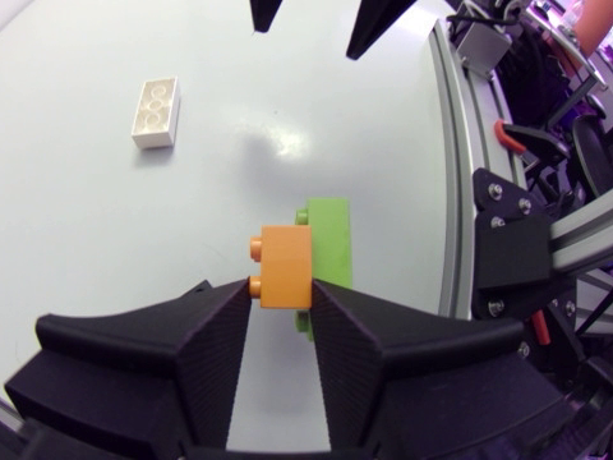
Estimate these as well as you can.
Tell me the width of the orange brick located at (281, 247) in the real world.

Maybe 2.1 cm.

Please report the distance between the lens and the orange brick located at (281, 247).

Maybe 12.3 cm.

